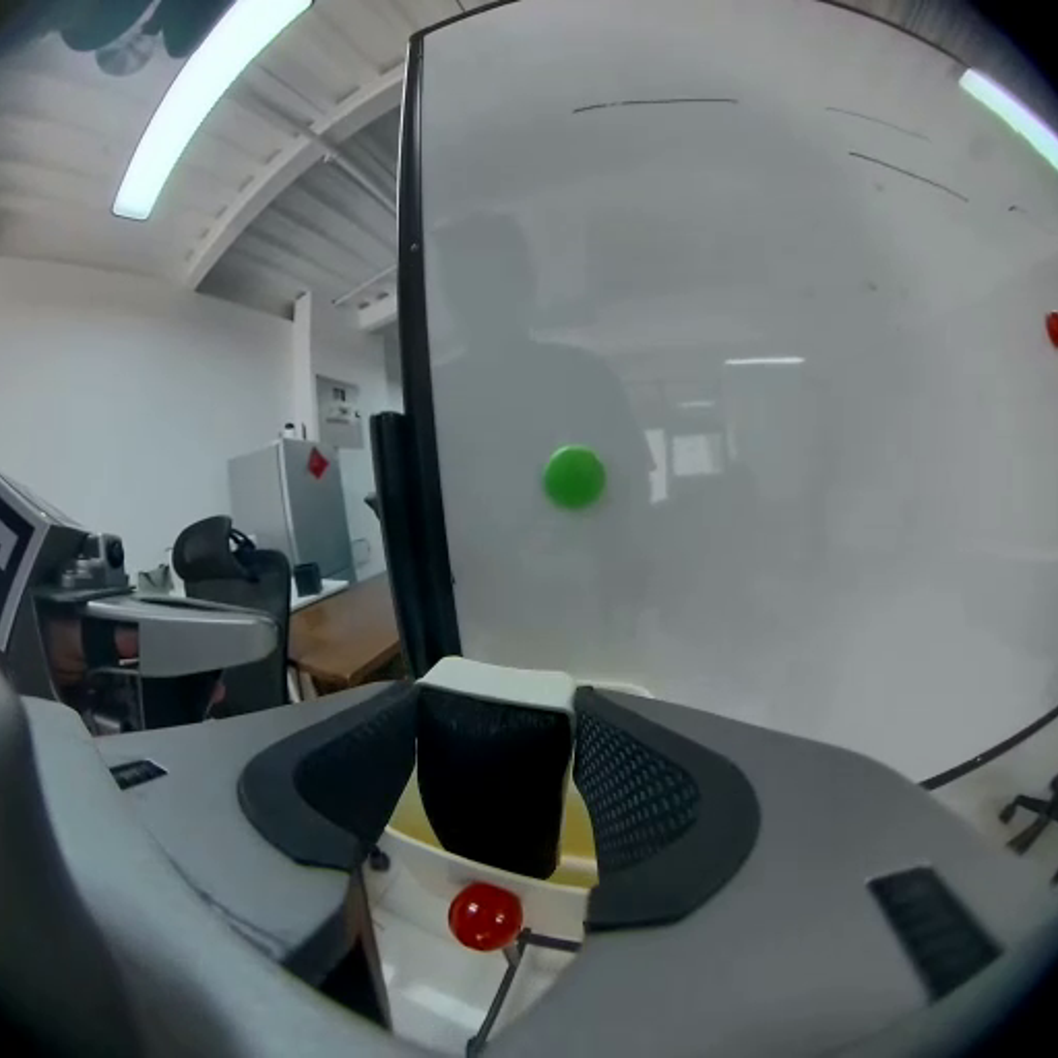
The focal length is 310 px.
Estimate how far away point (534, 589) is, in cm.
19.2
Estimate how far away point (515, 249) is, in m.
0.17
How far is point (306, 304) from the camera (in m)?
2.51
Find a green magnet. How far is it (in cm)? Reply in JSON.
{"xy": [573, 480], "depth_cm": 17.0}
